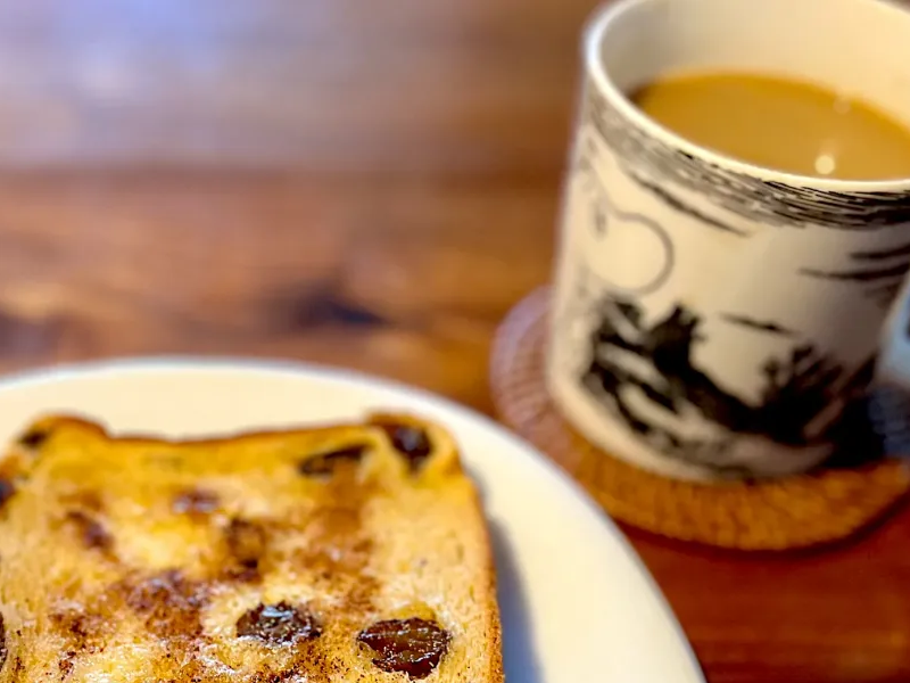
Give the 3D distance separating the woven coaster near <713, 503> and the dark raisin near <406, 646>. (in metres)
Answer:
0.095
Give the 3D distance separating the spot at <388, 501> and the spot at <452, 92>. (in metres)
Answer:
0.198
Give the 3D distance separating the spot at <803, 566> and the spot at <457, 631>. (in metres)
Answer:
0.091
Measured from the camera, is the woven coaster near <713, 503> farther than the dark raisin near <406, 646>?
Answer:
yes
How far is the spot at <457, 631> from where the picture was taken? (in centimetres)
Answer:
31.2
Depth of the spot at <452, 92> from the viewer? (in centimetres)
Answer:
48.7
